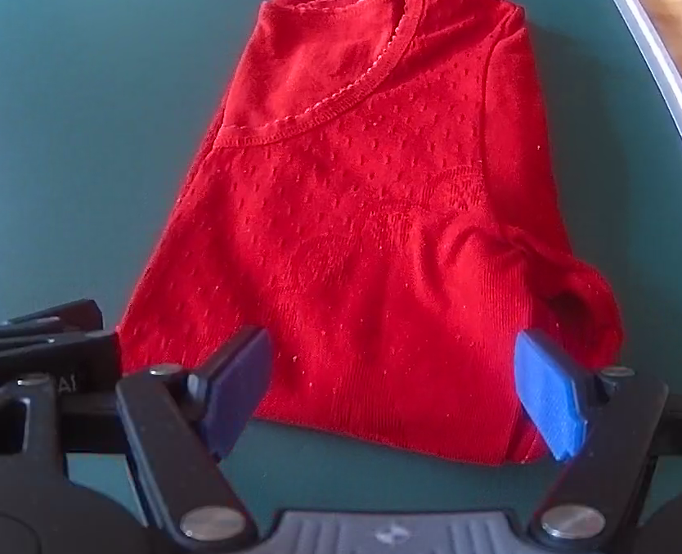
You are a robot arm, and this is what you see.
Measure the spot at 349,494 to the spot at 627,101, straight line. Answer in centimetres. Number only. 26.2
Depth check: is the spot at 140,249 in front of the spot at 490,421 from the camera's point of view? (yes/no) no
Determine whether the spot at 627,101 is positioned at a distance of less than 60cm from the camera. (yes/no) yes
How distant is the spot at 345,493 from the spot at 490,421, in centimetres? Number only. 6.6
